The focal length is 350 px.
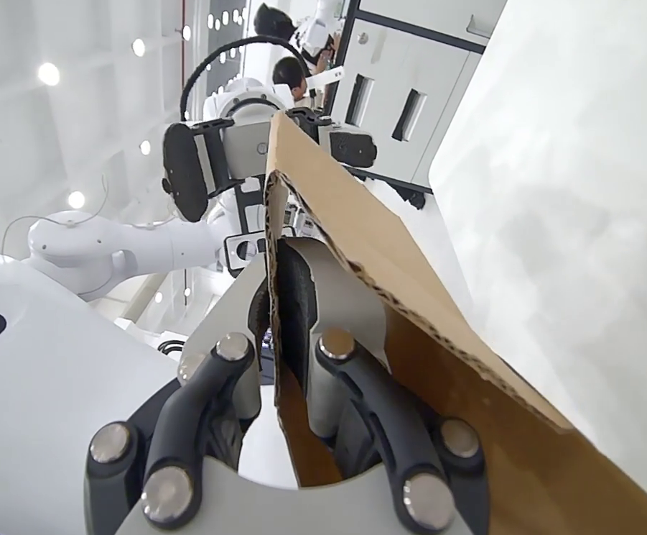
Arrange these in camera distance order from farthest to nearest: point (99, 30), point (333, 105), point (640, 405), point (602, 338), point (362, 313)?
1. point (99, 30)
2. point (333, 105)
3. point (602, 338)
4. point (640, 405)
5. point (362, 313)

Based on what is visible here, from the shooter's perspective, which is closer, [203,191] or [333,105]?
[203,191]

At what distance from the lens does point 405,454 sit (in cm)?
6.4

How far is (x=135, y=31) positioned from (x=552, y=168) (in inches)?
261.20

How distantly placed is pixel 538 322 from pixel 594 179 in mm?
115

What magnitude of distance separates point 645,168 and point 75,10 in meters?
5.898

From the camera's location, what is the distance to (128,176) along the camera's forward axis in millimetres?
5668

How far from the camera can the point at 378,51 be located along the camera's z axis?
30.99 inches

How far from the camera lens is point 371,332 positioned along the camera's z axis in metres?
0.094

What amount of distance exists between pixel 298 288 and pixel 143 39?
22.499 ft

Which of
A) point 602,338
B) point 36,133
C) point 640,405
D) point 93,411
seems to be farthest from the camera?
point 36,133

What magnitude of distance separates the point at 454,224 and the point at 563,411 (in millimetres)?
296

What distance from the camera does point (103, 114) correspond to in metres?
4.854

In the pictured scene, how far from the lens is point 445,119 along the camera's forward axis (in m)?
0.880

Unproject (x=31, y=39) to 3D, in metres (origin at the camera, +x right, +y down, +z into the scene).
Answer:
(-3.348, -2.600, 3.546)

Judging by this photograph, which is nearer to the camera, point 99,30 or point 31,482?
point 31,482

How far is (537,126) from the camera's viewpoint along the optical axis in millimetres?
341

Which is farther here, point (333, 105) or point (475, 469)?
point (333, 105)

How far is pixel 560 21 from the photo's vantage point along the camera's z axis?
0.339 meters

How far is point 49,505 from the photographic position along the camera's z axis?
268 mm

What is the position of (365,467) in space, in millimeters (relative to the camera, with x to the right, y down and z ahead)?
(8, 42, 73)

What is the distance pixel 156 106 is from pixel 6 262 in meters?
6.790

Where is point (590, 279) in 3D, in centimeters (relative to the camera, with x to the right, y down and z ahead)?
(18.0, 0.9, 23.7)
